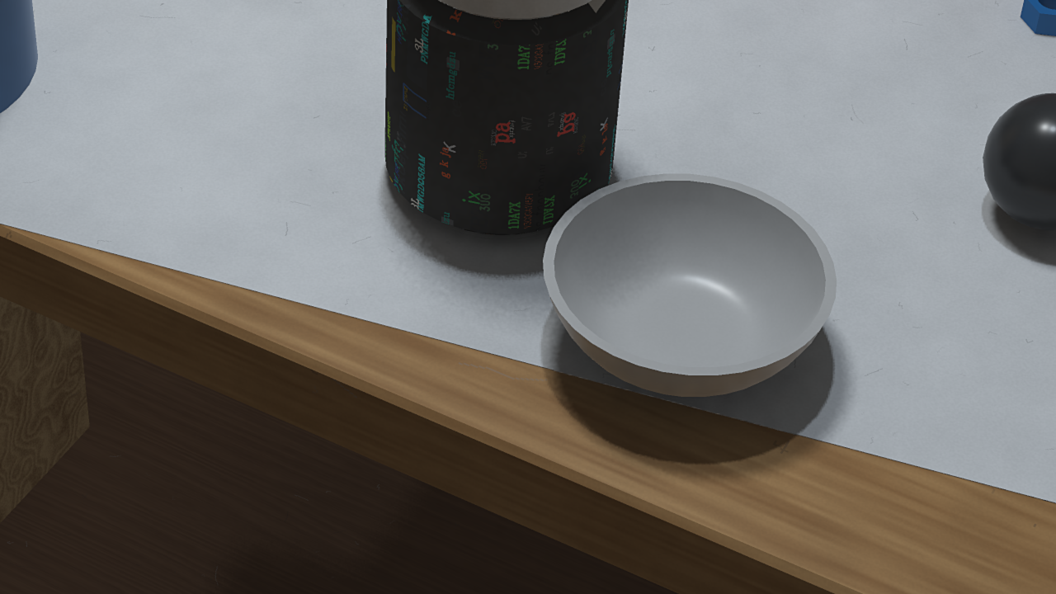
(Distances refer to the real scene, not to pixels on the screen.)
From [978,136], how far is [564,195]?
140 mm

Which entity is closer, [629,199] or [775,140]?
[629,199]

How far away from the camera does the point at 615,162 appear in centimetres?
77.3

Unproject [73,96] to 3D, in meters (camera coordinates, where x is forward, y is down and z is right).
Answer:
(0.782, -0.061, -0.138)

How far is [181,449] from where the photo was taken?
1.812m

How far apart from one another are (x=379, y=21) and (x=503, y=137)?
11.9cm

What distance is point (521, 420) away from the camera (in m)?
0.695

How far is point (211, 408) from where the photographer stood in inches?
72.51

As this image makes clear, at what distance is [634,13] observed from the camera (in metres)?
0.826

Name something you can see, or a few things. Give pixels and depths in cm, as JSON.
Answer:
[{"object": "bowl", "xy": [688, 282], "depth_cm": 73.1}]

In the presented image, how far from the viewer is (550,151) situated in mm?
721

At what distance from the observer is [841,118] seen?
79.3 cm

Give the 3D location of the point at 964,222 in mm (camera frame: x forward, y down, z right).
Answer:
(761, -22, 129)

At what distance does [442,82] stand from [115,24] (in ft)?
0.491

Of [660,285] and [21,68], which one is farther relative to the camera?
[21,68]

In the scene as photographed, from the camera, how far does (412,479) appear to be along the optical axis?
1.802 metres

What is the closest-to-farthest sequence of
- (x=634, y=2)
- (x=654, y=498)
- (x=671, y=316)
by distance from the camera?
(x=654, y=498) < (x=671, y=316) < (x=634, y=2)

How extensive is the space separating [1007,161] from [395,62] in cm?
17.7
